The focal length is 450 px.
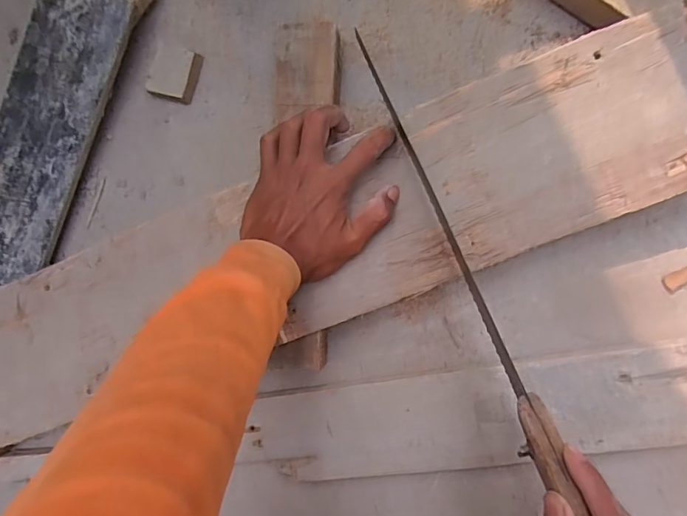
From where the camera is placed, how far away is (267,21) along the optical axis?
44.7 centimetres

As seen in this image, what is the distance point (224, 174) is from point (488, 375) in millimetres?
315

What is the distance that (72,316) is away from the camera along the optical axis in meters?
0.42

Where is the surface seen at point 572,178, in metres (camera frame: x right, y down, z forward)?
(0.184, -0.064, 0.361)

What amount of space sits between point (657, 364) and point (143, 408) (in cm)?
38.4

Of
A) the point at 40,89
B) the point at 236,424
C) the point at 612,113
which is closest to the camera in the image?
the point at 236,424

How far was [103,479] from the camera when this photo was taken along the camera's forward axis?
15.4 cm

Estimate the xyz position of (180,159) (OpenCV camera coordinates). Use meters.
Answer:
(-0.168, -0.102, 0.462)

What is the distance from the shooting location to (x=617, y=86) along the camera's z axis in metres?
0.35

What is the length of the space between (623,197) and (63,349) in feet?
1.66

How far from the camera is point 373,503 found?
1.350ft

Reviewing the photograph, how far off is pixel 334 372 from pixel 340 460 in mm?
77

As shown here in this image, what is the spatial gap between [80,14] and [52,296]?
0.898ft

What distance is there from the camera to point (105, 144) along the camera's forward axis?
469 mm

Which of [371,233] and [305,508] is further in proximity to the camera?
[305,508]

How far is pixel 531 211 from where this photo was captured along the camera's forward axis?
0.37 m

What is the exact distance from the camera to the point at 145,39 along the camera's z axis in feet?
1.52

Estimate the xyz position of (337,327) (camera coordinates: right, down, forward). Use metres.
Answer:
(-0.005, 0.066, 0.430)

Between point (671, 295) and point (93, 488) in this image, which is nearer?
point (93, 488)

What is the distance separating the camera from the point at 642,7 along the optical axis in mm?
368

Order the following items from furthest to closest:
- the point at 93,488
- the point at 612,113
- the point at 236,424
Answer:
the point at 612,113 > the point at 236,424 > the point at 93,488

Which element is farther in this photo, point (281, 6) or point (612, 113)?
point (281, 6)

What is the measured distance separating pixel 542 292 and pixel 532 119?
0.15m
